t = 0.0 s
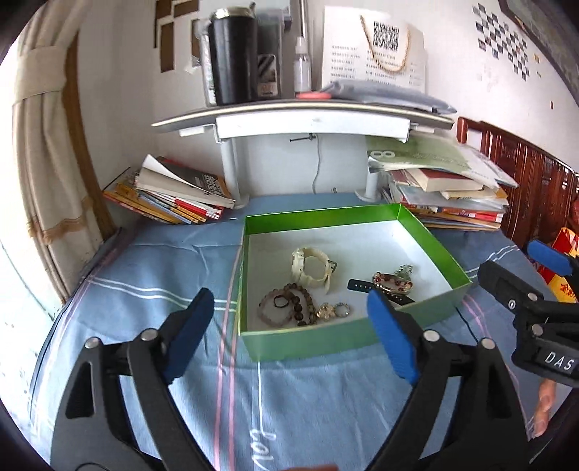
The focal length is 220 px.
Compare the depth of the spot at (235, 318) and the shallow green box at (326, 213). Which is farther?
the shallow green box at (326, 213)
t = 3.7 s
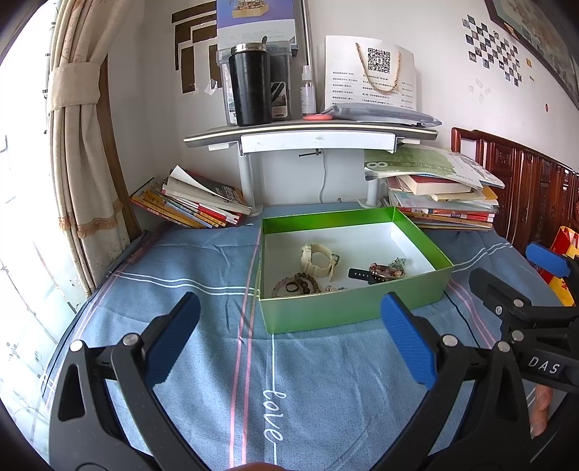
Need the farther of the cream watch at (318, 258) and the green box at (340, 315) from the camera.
the cream watch
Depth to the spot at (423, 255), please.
approx. 13 inches
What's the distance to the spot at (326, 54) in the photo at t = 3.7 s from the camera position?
approx. 15 inches
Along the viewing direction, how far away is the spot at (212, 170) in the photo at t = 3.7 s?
approx. 24 inches
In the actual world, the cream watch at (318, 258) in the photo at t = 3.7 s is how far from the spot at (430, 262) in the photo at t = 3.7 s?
approx. 8 inches
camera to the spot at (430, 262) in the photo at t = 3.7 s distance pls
approx. 13 inches
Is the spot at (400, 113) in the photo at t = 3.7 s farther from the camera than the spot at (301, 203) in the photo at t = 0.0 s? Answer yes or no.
no
